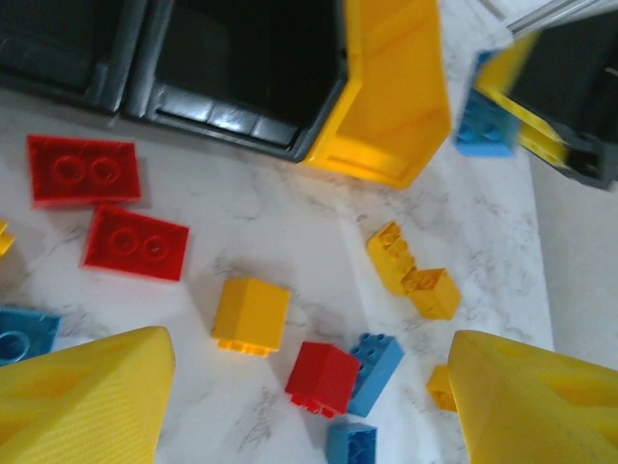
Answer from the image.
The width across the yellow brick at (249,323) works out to 4.3 centimeters.
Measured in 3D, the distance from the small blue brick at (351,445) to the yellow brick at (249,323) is 13.8 centimeters.
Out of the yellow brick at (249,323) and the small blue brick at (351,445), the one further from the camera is the small blue brick.
